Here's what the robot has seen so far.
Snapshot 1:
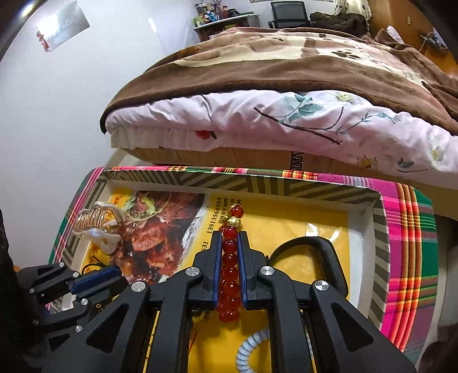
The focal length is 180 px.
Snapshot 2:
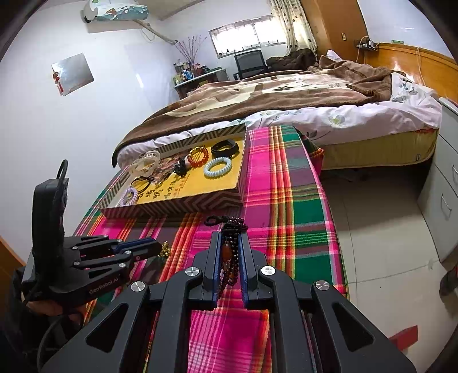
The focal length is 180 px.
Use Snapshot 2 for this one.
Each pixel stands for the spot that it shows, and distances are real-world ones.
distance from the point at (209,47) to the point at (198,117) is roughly 2316 millimeters
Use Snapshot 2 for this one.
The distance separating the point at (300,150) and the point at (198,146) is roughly 253 millimeters.
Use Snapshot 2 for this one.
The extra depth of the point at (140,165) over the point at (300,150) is 110 millimeters.
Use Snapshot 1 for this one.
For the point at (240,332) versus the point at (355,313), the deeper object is the point at (240,332).
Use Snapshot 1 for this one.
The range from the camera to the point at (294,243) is 112 millimeters.
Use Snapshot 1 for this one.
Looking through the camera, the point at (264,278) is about 73 millimeters away.
